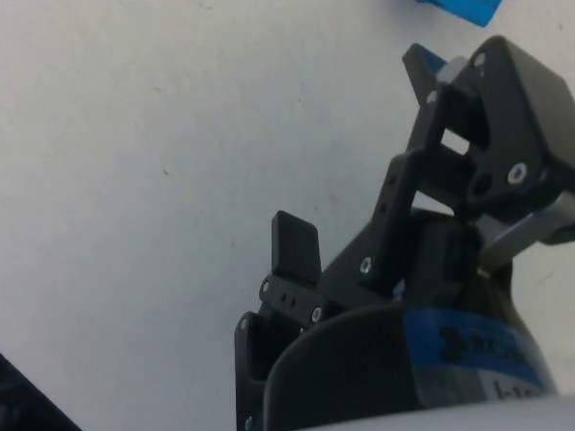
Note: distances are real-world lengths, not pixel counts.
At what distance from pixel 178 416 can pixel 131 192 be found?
29.0 cm

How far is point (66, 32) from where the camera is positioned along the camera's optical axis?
0.419m

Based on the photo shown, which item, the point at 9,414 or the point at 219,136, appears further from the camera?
the point at 9,414

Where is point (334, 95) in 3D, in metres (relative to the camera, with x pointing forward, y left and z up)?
(0.424, -0.034, 0.086)

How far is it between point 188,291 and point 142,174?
12.6 centimetres

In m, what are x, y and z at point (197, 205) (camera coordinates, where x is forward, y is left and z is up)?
(0.489, 0.075, 0.008)

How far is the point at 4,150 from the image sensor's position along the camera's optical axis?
18.89 inches

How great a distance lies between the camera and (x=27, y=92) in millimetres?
448

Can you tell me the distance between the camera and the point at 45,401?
26.03 inches

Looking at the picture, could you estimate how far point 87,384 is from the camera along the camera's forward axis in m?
0.634

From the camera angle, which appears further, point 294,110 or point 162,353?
point 162,353

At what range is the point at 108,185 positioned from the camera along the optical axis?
0.487 meters

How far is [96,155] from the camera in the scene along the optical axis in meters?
0.472

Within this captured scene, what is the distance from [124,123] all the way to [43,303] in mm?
227

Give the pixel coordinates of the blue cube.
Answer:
(455, 1)

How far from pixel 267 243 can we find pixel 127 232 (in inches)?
4.85

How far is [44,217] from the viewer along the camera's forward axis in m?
0.514
